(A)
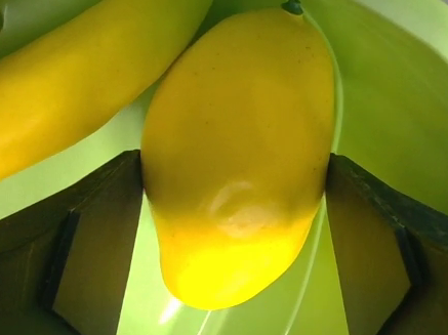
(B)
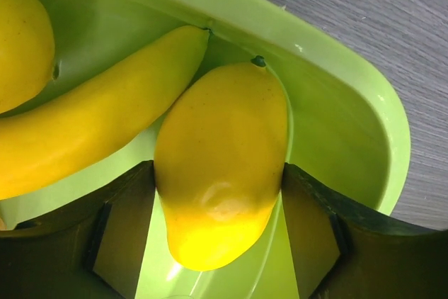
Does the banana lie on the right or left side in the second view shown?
Left
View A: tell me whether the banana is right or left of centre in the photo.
Left
